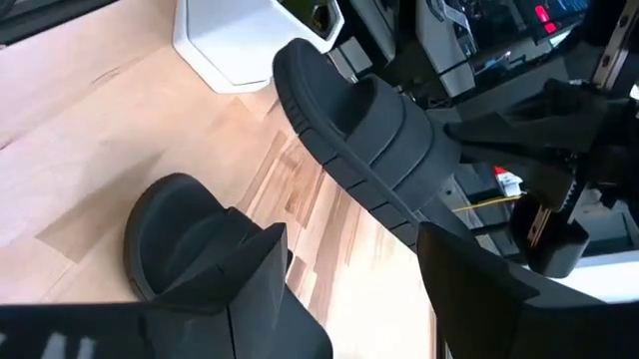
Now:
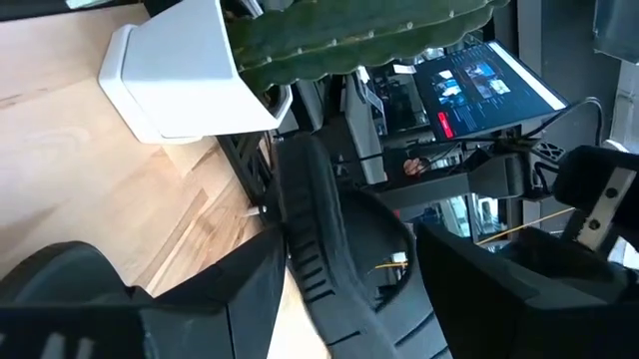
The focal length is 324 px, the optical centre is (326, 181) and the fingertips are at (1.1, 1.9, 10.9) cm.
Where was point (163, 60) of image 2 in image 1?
[215, 9]
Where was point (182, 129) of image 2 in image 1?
[247, 72]
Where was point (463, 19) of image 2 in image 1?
out of view
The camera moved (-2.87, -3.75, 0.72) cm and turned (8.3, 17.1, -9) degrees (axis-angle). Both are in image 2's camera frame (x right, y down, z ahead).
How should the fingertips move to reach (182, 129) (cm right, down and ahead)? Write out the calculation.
Match in image 1: (247, 72)
Lens distortion: small
With the camera's turn undone = (247, 72) rotated by (-8.3, -17.1, 9) degrees = (156, 93)
Disparity in y = 93 - 129 = -36 px
Pixels from centre = 93 - 181 = -88 px
Depth = (focal length * move down - pixels from centre * move ahead) / disparity = (324 * (-3.75) - (-88) * 0.72) / (-36) = (-1215 - (-63.36)) / (-36) = -1151.64 / (-36) = 32.0 cm
Right of the camera: about -14.3 cm
Down from the camera: about -5.3 cm
Offset = (right, down, depth) - fingertips = (-14.3, -5.3, 32.0) - (1.1, 1.9, 10.9) = (-15.4, -7.2, 21.1) cm
Between the fingers? no
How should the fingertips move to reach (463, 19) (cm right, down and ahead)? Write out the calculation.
Match in image 1: out of view, so can't triangulate
Depth: about 26.1 cm
Right of the camera: about 11.2 cm
Down from the camera: about -13.3 cm
Offset = (right, down, depth) - fingertips = (11.2, -13.3, 26.1) - (1.1, 1.9, 10.9) = (10.1, -15.2, 15.2) cm
Between the fingers? no
